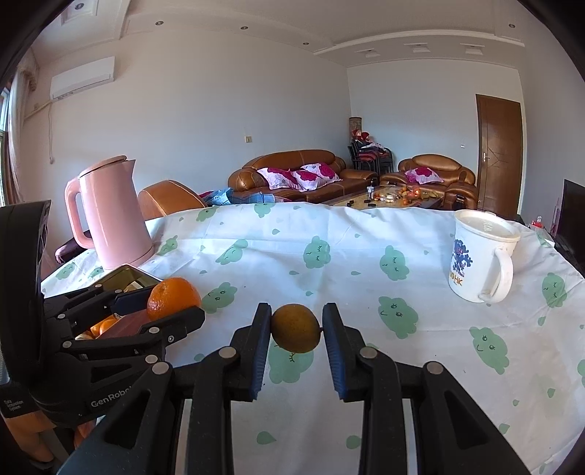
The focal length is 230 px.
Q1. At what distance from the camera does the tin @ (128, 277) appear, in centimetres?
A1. About 29 centimetres.

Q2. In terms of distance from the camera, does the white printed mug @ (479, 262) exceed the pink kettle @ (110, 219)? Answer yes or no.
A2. No.

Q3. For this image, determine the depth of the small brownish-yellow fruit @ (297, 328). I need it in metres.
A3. About 0.11 metres.

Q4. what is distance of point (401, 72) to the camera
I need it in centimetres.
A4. About 280 centimetres.

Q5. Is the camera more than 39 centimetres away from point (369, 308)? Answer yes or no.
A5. No.

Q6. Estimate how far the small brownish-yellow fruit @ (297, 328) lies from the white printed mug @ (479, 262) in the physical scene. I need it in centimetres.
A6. About 22 centimetres.

